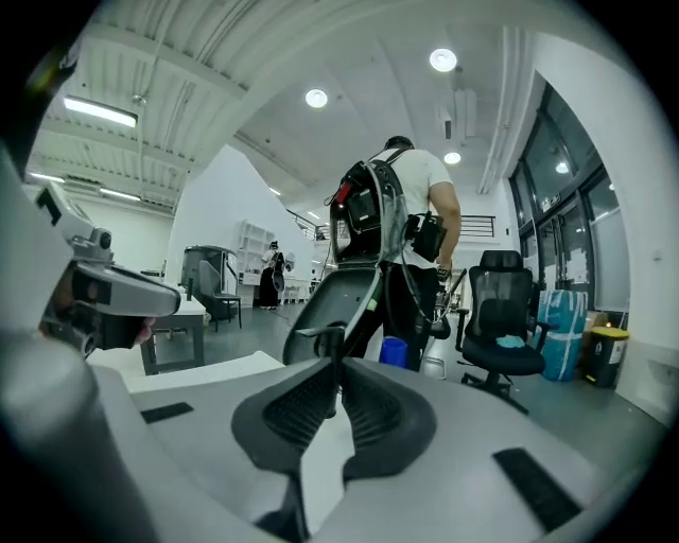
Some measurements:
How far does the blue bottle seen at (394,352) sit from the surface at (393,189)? Roughly 50.6 centimetres
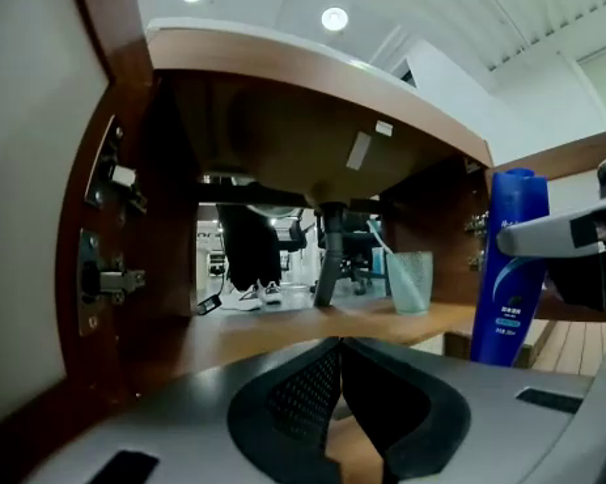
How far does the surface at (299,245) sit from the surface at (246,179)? Roughly 122.3 centimetres
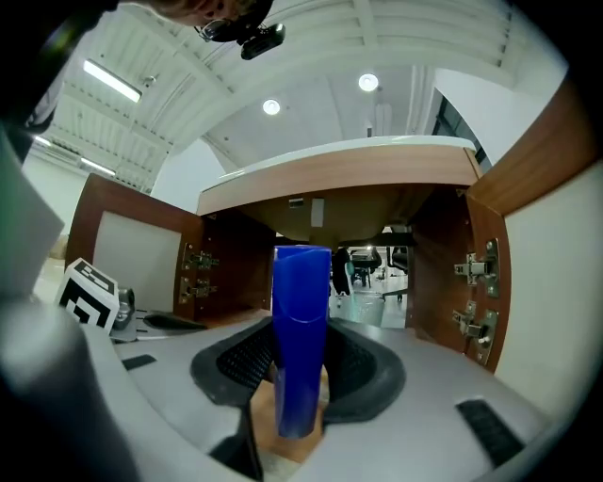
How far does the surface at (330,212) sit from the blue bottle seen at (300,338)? Roughly 24.8 centimetres
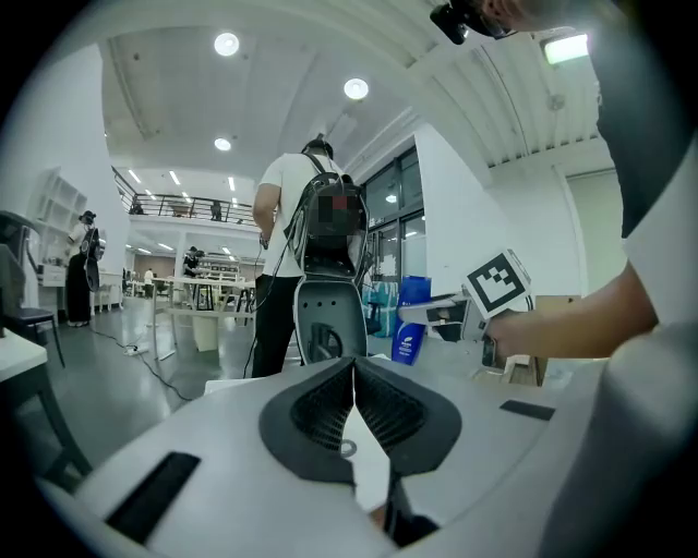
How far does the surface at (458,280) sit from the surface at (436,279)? Roughly 39.5 centimetres
